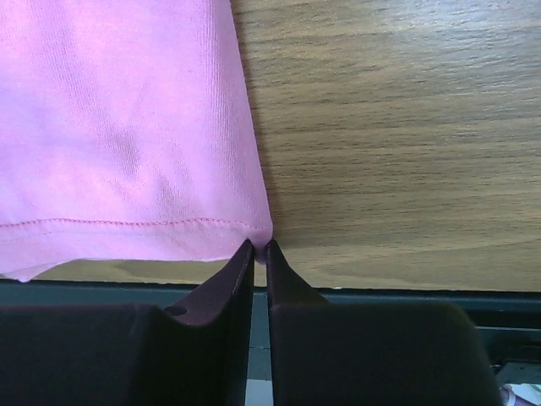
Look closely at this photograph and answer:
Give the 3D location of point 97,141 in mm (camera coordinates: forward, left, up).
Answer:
(115, 61, 22)

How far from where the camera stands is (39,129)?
0.114 meters

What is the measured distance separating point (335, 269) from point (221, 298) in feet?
0.282

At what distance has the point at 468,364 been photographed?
30 mm

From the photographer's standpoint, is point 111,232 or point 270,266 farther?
point 111,232

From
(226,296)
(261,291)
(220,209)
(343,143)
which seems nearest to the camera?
(226,296)

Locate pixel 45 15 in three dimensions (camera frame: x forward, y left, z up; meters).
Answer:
(0.090, 0.063, 0.052)

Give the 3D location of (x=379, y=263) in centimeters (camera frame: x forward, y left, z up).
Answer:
(15.3, -4.9, -2.7)

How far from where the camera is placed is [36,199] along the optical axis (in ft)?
0.452

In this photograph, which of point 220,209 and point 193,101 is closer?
point 193,101

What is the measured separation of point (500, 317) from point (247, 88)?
0.176 meters

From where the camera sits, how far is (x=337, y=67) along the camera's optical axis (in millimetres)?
93

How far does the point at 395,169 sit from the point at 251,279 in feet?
0.219

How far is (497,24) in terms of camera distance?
82mm

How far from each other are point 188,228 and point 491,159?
4.56 inches

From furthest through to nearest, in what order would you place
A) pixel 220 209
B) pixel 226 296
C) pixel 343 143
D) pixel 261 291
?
pixel 261 291
pixel 220 209
pixel 343 143
pixel 226 296

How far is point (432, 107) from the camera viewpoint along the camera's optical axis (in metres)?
0.099

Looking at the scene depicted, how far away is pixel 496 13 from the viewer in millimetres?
81

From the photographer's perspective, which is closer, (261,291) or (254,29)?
(254,29)

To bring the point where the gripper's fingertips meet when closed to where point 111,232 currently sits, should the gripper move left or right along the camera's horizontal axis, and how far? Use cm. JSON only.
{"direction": "left", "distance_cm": 6.5}

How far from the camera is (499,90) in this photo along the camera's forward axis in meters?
0.093

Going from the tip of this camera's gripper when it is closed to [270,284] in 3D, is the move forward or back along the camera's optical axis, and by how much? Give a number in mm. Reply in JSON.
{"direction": "back", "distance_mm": 53}

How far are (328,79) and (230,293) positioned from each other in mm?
66

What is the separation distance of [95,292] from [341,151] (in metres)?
0.171

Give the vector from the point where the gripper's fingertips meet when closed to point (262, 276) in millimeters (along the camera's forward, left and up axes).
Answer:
(20, -1, -17)

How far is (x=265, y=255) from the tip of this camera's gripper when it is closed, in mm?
4

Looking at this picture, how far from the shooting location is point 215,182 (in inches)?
4.82
